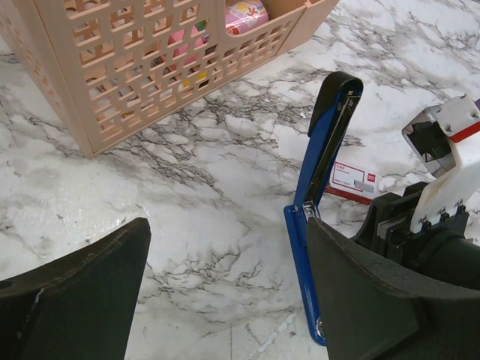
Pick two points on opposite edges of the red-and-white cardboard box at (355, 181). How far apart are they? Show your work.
Physical size ≈ 4.0 cm
Edges: (350, 199), (360, 167)
Apparent size = √((360 − 350)² + (199 − 167)²) = 34 px
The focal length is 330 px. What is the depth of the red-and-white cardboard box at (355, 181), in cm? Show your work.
Depth = focal length × physical size / apparent size = 330 × 4.0 / 34 = 38.8 cm
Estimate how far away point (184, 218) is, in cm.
32.9
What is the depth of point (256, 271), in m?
0.34
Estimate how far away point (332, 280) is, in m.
0.11
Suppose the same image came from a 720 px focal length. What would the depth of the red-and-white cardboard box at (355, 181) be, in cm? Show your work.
Depth = focal length × physical size / apparent size = 720 × 4.0 / 34 = 84.7 cm
